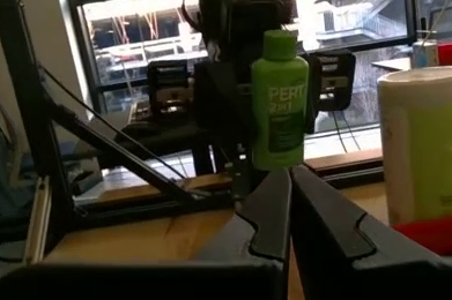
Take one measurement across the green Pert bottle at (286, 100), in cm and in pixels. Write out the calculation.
Physical size ≈ 3.5 cm
Endpoints: (252, 100), (306, 100)
Apparent size = 306 − 252 = 54 px
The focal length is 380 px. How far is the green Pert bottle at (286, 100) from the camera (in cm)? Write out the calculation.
Depth = focal length × physical size ÷ apparent size = 380 × 3.5 ÷ 54 = 24.6 cm
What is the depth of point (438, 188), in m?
0.419
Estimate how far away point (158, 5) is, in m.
3.219
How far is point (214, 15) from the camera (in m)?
0.365
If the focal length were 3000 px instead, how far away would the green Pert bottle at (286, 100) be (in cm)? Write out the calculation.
Depth = focal length × physical size ÷ apparent size = 3000 × 3.5 ÷ 54 = 194.4 cm
